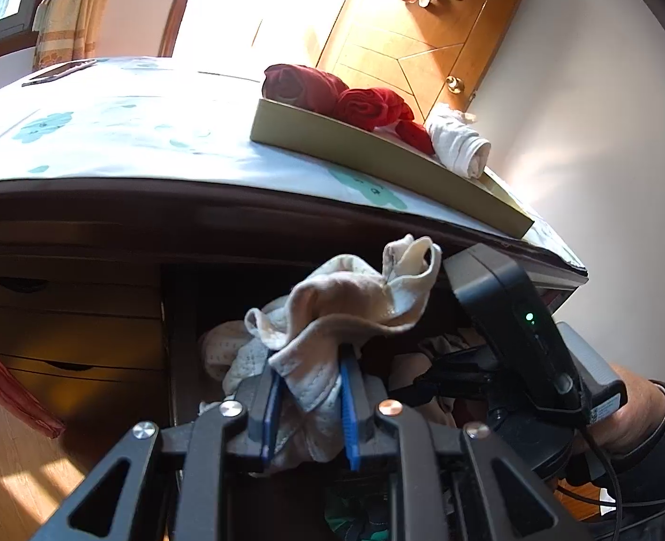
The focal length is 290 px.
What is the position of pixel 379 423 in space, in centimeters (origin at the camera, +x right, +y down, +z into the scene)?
(1.3, 4.1, 7.0)

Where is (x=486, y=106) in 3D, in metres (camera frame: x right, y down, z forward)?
(0.606, -0.634, 0.873)

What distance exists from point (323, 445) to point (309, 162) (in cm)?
15.5

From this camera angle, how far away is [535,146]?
821 mm

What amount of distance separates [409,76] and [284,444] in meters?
1.247

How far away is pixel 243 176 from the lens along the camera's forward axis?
0.130 meters

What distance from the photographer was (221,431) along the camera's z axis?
0.060 m

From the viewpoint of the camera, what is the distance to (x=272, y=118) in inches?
6.41

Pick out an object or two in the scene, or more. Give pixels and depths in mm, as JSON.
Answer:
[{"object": "dresser", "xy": [83, 236], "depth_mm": 95}]

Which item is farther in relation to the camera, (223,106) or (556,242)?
(556,242)

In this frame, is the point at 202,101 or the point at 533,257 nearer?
the point at 202,101

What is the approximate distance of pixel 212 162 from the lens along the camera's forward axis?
0.130 metres

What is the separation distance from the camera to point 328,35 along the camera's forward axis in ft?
3.542

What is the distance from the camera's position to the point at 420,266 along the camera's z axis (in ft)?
0.350

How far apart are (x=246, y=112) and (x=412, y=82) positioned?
1.036 meters

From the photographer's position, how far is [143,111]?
0.511ft

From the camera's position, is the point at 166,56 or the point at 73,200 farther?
the point at 166,56

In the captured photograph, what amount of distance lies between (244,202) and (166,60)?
50.8 cm
